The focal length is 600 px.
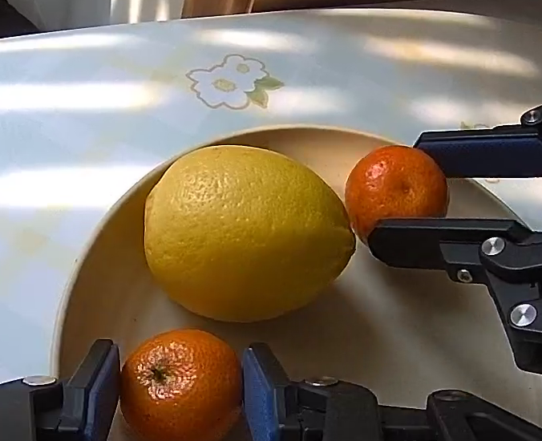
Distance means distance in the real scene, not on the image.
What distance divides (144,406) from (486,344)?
0.467 ft

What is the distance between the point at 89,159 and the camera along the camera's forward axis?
229 millimetres

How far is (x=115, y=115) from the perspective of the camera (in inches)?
9.74

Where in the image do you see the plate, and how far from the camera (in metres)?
[348,329], 0.210 metres

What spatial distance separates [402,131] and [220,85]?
9.2 centimetres

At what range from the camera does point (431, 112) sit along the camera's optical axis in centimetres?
30.7

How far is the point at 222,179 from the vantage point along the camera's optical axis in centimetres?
16.9

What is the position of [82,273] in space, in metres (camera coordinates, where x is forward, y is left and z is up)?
(0.169, 0.055, -0.016)

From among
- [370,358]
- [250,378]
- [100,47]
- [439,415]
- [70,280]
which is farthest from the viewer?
[100,47]

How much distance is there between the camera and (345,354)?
204 mm

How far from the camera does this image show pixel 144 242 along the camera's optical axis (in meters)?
0.176

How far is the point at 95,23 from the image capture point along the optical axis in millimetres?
646

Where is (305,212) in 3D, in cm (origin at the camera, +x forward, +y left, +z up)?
(17.3, -1.0, 0.2)

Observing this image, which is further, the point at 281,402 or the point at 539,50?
the point at 539,50

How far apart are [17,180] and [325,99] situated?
0.496ft

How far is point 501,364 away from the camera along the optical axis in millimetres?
218

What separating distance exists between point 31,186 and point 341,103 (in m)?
0.154

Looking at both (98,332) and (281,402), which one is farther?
(98,332)
